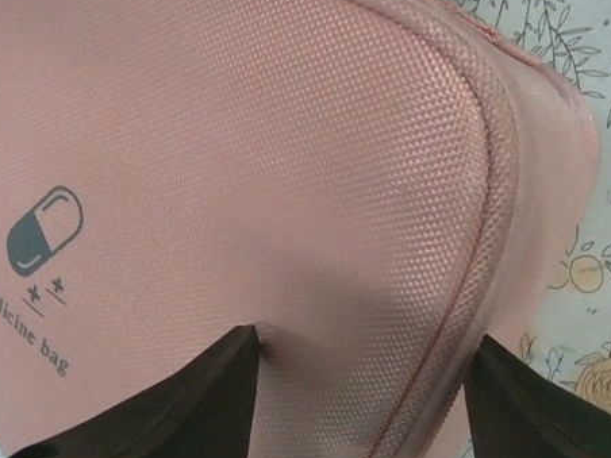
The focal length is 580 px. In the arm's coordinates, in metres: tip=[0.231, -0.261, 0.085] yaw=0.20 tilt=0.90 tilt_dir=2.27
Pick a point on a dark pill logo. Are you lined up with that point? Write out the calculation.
Dark pill logo: pixel (47, 226)
Where the gripper would land if lowered straight down: (363, 339)
Gap right in the image ≈ -0.109 m
Gap up in the image ≈ 0.027 m
Image right, in the arm's axes = (cos(yaw), sin(yaw)) = (cos(0.20), sin(0.20)) = (0.980, 0.199)
Image up, in the arm's axes = (-sin(yaw), cos(yaw)) = (-0.199, 0.980)
Move = gap right * image right + gap up * image up = -0.109 * (0.980, 0.199) + 0.027 * (-0.199, 0.980) = (-0.112, 0.005) m
Goal = tip + move = (0.231, -0.261) + (-0.112, 0.005) = (0.119, -0.256) m
Length of the move = sqrt((-0.112)^2 + 0.005^2) = 0.112 m
Lined up (within 0.02 m)? 0.112 >= 0.02, so no
